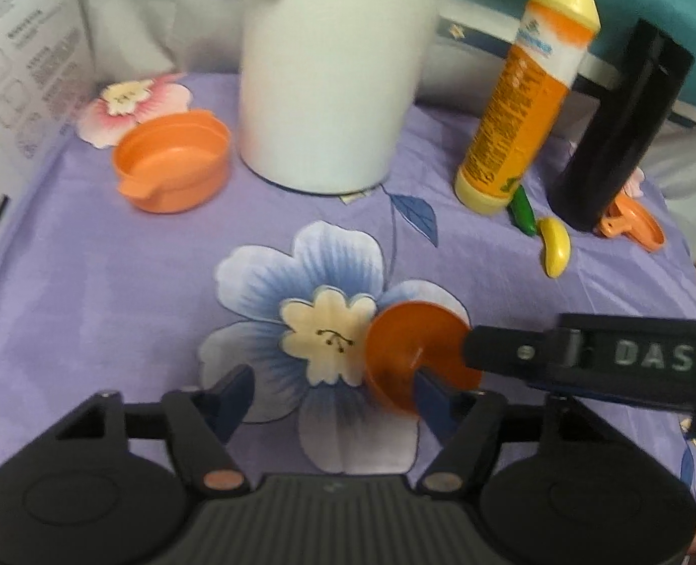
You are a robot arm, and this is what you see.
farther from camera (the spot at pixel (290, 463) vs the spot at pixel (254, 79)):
the spot at pixel (254, 79)
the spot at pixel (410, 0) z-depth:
18.3 cm
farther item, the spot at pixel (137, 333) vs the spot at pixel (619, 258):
the spot at pixel (619, 258)
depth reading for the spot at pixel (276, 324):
22.2 cm
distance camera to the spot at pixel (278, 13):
18.6 cm
